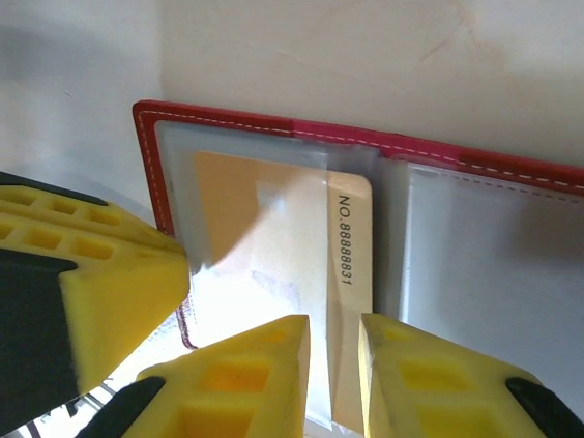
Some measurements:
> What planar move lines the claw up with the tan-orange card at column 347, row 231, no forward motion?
0 cm to the right / 2 cm up
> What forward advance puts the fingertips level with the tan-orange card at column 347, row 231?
1 cm
